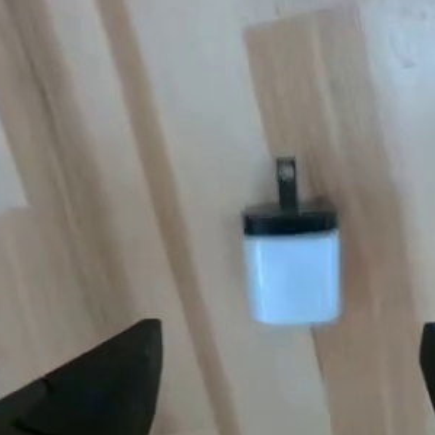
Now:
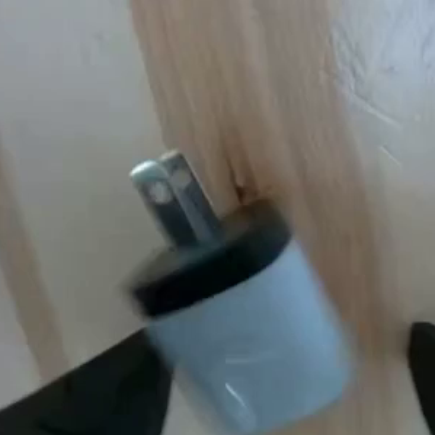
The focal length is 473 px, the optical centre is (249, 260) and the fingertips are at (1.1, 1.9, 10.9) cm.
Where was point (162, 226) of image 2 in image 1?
[278, 191]
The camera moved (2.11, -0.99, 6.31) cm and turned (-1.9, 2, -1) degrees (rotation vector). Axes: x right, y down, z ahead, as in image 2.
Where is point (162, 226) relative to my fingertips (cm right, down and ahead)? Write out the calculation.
In image 1: (278, 191)
Lens distortion: small
Without the rotation = (278, 191) rotated by (1.9, -2, 1) degrees = (263, 175)
Disparity in x = 263 - 162 = 101 px
Pixels from centre = 263 - 249 = 14 px
Depth = (focal length * move right - pixels from centre * move ahead) / disparity = (473 * 2.11 - 14 * 6.31) / 101 = (998.03 - 88.34) / 101 = 909.69 / 101 = 9.0 cm
Right of the camera = (x - centre x) * depth / focal length = (162 - 249) * 9.0 / 473 = -1.7 cm
Down from the camera = (y - centre y) * depth / focal length = (226 - 260) * 9.0 / 473 = -0.6 cm
From the fingertips = (right, down, depth) - fingertips = (-1.7, -0.6, 9.0) - (1.1, 1.9, 10.9) = (-2.8, -2.5, -1.9) cm
Between the fingers? no
